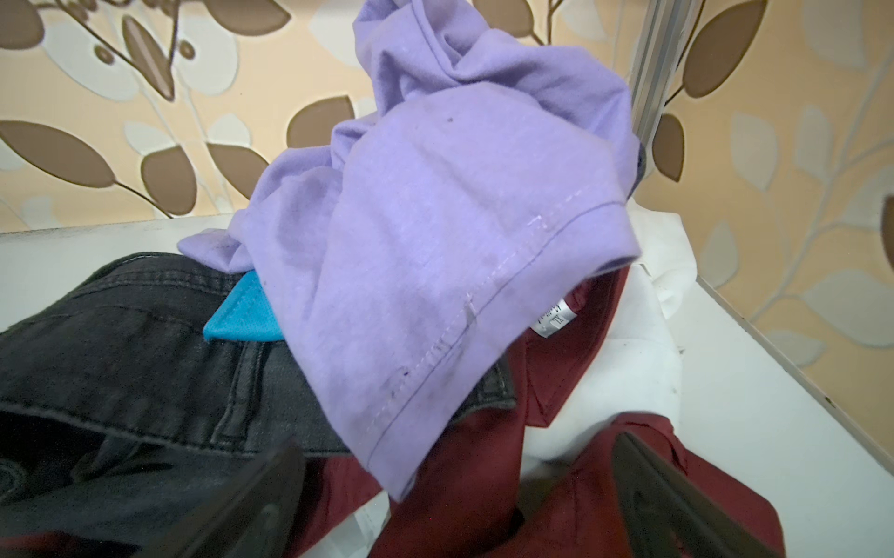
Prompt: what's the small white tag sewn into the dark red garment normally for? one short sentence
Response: It normally gives details such as the size or care instructions.

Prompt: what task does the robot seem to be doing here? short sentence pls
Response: It seems to be picking up or sorting clothes from a pile.

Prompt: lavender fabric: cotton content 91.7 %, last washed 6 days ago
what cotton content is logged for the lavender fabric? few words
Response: 91.7 % cotton

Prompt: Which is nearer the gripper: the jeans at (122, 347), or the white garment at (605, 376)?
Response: Pretty sure it's the white garment.

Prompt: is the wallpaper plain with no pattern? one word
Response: No

